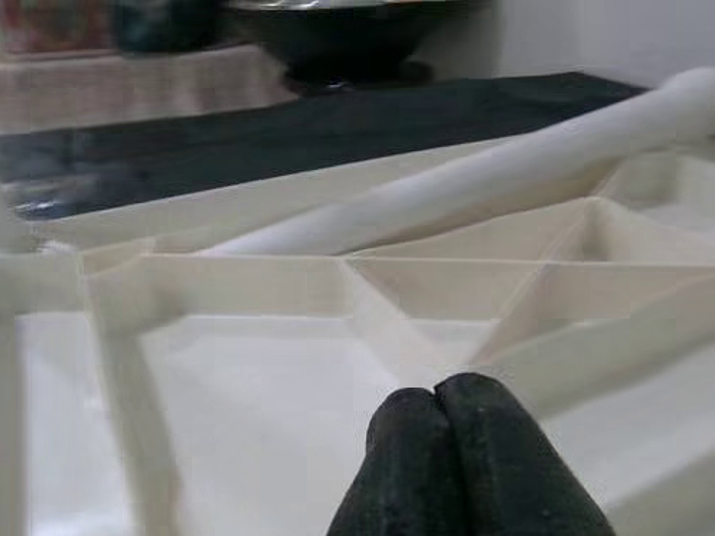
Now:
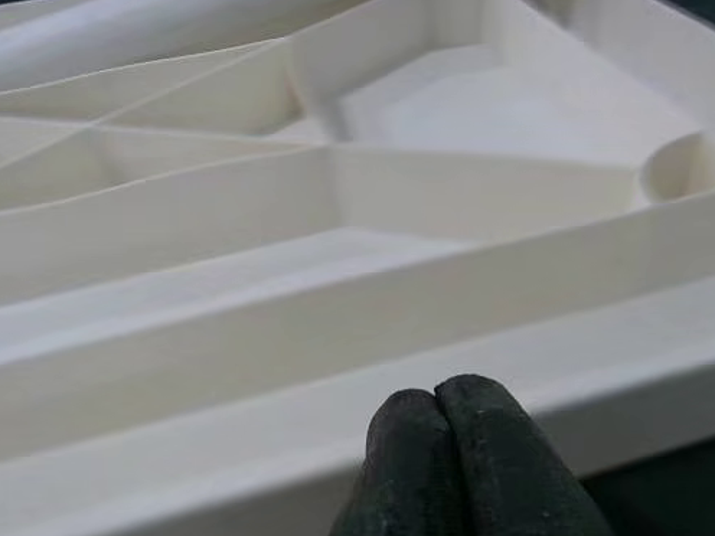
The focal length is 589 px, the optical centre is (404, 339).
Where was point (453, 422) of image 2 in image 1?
on the gripper
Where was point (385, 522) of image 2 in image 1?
on the gripper
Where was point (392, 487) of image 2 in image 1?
on the gripper
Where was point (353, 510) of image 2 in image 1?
on the gripper
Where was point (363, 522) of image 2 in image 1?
on the gripper
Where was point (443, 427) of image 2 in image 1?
on the gripper
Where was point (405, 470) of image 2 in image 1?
on the gripper
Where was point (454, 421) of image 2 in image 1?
on the gripper
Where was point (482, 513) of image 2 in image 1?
on the gripper
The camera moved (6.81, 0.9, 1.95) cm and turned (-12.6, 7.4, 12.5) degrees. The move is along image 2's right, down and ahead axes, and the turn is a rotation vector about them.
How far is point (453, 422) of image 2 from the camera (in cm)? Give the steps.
Match in image 1: it moves with the camera, so can't triangulate
Depth by eye ≈ 8.0 cm
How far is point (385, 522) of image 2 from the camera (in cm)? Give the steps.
Match in image 1: it moves with the camera, so can't triangulate
Depth by eye ≈ 6.2 cm
